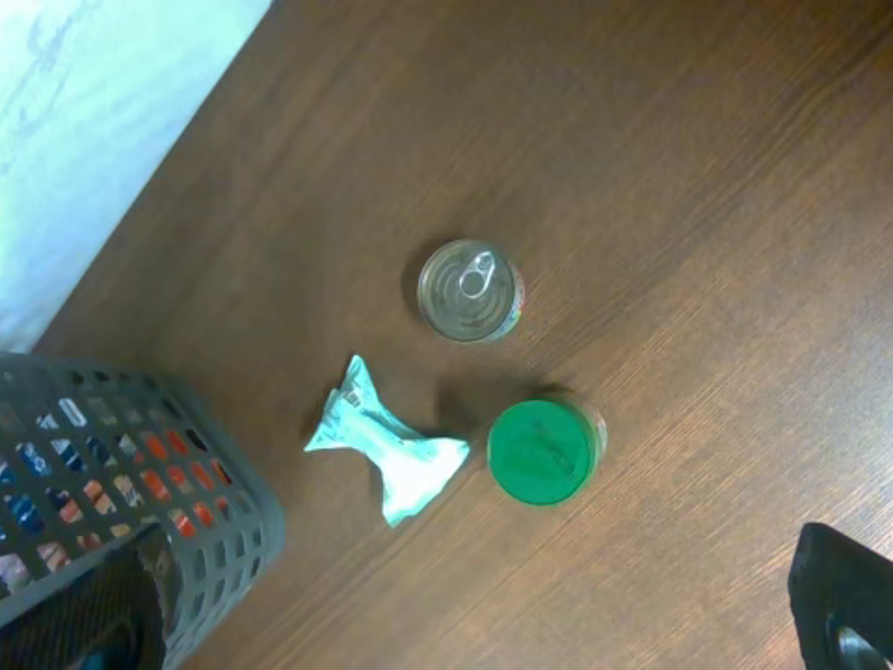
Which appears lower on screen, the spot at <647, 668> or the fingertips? the spot at <647, 668>
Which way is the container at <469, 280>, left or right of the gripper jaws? left
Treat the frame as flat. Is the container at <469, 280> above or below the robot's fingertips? above
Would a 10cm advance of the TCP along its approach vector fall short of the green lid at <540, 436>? yes
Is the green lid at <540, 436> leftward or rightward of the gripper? right
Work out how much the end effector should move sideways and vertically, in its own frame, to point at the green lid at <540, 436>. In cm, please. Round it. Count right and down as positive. (3, 14)
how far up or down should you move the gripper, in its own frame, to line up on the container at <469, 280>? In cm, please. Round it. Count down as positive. 8
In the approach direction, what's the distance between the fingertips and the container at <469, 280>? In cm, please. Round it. 35
